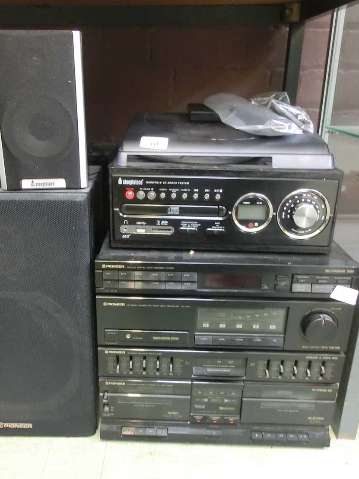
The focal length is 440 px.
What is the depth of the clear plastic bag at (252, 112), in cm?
75.1
